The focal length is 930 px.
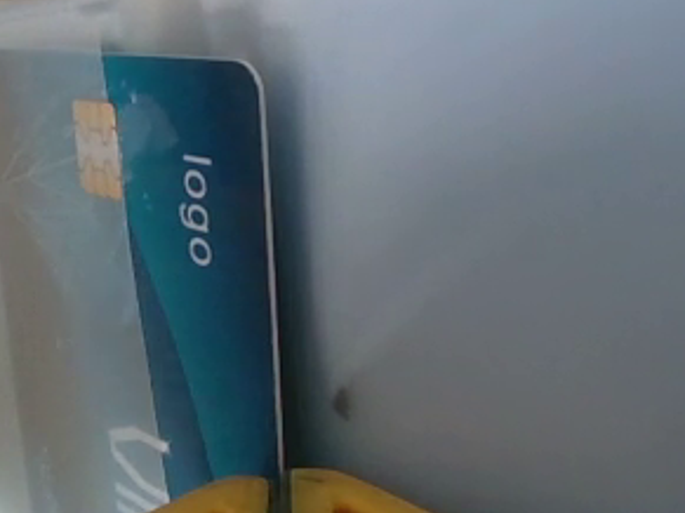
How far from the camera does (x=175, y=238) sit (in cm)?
9.6

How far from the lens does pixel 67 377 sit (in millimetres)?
131

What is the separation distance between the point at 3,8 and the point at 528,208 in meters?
0.084

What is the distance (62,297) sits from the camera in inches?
5.00

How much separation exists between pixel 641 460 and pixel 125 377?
0.213 feet

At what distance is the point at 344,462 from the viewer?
0.335 feet

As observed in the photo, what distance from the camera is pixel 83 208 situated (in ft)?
0.384

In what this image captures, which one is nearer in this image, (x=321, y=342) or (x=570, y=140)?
(x=570, y=140)

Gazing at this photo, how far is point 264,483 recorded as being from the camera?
90 millimetres

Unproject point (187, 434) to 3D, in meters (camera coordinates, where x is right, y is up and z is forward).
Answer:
(-0.018, -0.020, 0.106)

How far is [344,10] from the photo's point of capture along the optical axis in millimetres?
86

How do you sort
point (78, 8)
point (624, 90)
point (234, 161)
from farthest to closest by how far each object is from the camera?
point (78, 8) → point (234, 161) → point (624, 90)

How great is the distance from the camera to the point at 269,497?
0.284ft

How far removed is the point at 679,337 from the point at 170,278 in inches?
2.01

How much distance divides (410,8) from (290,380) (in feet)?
0.144

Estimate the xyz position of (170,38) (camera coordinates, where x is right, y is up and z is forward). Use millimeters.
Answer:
(-19, 24, 102)

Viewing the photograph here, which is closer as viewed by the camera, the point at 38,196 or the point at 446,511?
the point at 446,511

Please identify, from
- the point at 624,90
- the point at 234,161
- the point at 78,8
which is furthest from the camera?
the point at 78,8

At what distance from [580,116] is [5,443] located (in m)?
0.117

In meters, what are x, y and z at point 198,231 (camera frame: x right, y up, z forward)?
(-0.015, 0.003, 0.094)

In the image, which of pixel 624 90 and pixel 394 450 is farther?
pixel 394 450

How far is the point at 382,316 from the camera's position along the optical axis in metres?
0.093
